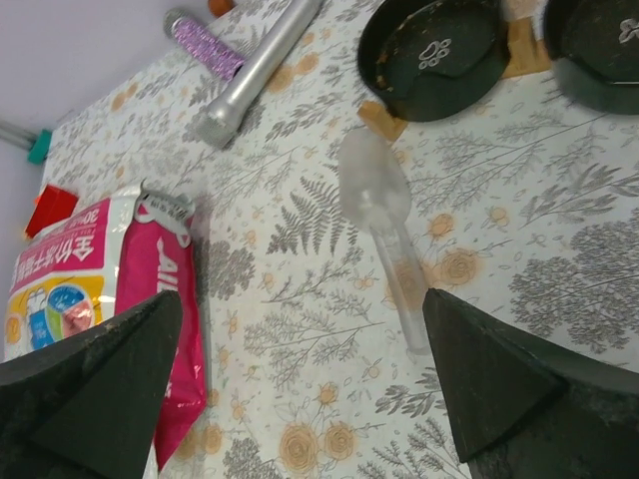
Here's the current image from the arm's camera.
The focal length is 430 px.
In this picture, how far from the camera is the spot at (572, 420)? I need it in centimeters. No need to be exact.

around 7 cm

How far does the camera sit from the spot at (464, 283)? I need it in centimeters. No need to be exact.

around 34 cm

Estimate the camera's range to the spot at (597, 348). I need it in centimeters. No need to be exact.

around 28 cm

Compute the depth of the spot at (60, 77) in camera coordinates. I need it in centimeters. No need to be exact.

around 77 cm

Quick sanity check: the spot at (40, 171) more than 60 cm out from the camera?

yes

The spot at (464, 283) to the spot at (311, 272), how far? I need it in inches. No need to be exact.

around 6 in

